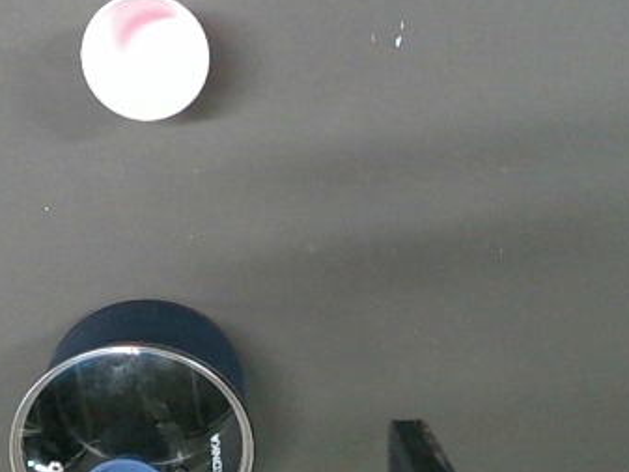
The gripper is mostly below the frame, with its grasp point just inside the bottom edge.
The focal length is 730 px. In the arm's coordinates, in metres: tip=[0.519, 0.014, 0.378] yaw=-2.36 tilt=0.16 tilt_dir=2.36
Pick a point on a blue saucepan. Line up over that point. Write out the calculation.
Blue saucepan: pixel (131, 441)
Where the gripper would land: (211, 151)
Offset right in the picture ~ -0.059 m
Offset up in the picture ~ -0.191 m
Picture right, in the arm's axes = (cos(yaw), sin(yaw)) = (cos(-2.36), sin(-2.36)) = (-0.710, -0.704)
Picture up, in the arm's axes = (-sin(yaw), cos(yaw)) = (0.704, -0.710)
Move = offset right * picture right + offset up * picture up = -0.059 * (-0.710, -0.704) + (-0.191) * (0.704, -0.710) = (-0.093, 0.177) m
Target = tip + move = (0.519, 0.014) + (-0.093, 0.177) = (0.426, 0.191) m
Distance to move = sqrt((-0.093)**2 + 0.177**2) = 0.200 m
Lined up to begin with (within 0.02 m)? 0.200 >= 0.02, so no
